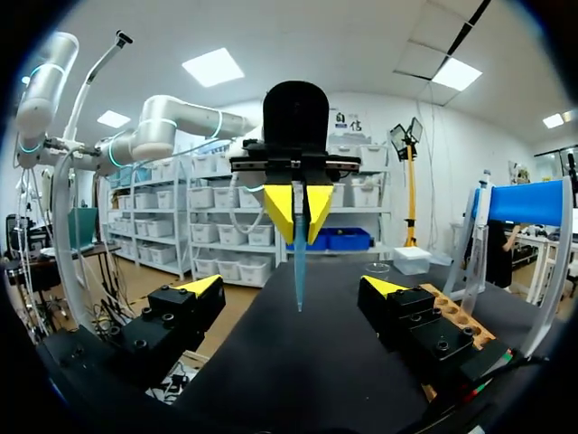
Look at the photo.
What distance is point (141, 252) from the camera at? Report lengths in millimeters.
2332mm
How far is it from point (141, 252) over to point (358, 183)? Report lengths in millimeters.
3302mm
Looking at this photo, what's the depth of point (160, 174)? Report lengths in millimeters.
2218mm
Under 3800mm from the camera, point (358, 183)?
yes
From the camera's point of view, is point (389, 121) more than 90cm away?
yes
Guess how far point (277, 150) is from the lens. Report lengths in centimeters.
17.8cm
